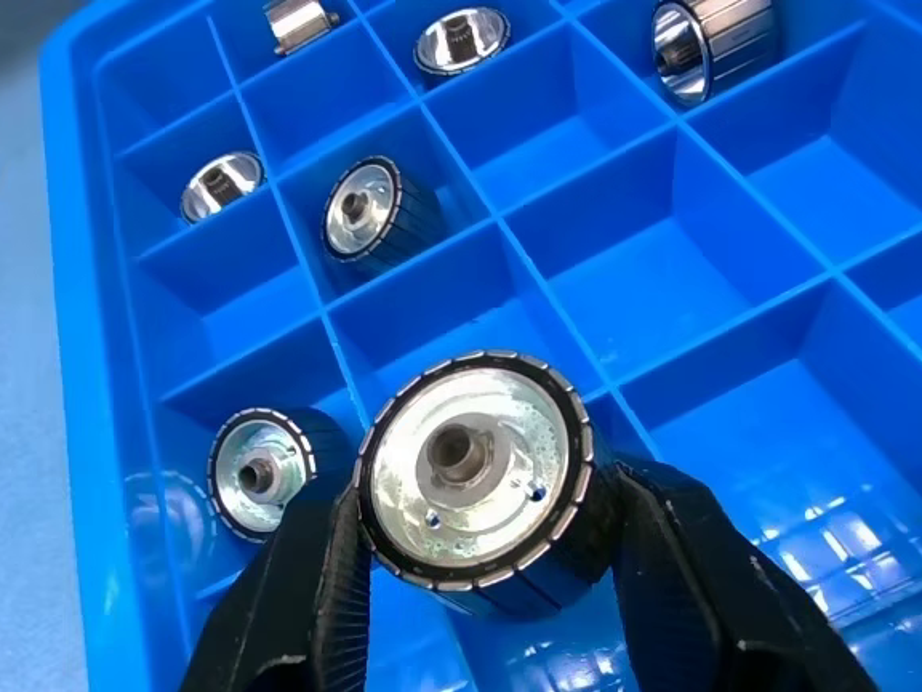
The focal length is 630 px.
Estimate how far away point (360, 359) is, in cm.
17.0
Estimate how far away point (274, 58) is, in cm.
23.1
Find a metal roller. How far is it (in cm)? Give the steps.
Location: (487, 476)
Edge pixels: (485, 353), (485, 614)
Size in the image = 614 - 353 = 261 px
Physical size ≈ 4.2 cm
Depth = focal length × physical size / size in the image = 630 × 4.2 / 261 = 10.1 cm
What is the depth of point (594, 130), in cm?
19.7
